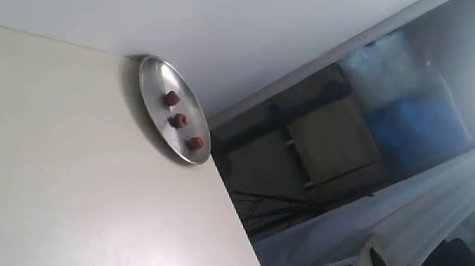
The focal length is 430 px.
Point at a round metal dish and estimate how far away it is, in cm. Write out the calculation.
Location: (160, 78)
Edge pixels: (144, 59), (204, 160)
Apparent size = √((204 - 144)² + (160 - 59)²) = 117 px
Real size ≈ 20.3 cm
Depth = focal length · real size / apparent size = 430 · 20.3 / 117 = 74.6 cm
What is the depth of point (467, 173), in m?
2.00
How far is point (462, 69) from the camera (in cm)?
321.7
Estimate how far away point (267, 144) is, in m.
3.58
